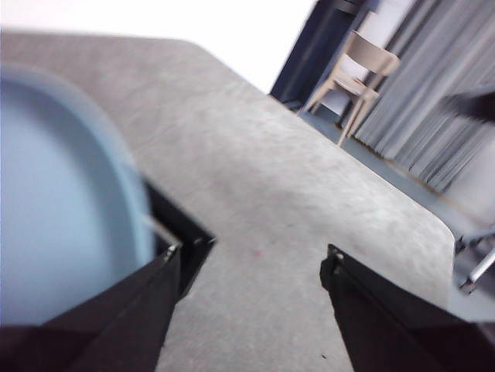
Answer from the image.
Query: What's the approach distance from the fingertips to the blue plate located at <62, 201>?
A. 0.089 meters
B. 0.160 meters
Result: A
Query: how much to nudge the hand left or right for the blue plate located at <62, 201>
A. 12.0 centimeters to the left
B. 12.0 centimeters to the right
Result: A
